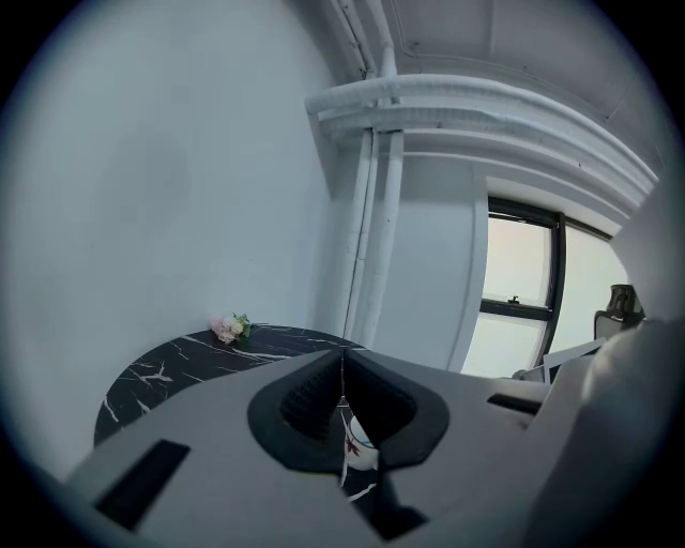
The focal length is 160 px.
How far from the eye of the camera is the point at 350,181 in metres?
1.238

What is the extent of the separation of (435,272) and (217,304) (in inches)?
48.67

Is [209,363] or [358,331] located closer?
[209,363]

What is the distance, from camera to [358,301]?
98.7 cm

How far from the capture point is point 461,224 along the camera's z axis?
946mm

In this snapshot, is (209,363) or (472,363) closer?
(209,363)

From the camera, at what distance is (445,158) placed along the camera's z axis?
0.971 m

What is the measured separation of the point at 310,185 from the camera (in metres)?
1.011

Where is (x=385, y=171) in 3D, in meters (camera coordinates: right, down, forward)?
(0.284, -0.672, 0.955)

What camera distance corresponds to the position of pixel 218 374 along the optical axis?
0.344m

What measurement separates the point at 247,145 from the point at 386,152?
87.5 cm

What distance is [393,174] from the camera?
2.963 feet

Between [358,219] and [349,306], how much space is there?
0.543 metres

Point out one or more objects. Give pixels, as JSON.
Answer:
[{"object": "cup", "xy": [362, 451]}]

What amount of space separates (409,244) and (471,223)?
0.472 m

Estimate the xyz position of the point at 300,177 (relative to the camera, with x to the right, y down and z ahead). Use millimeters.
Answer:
(-264, -591, 896)

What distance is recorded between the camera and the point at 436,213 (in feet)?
3.320

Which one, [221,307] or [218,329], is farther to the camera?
[221,307]
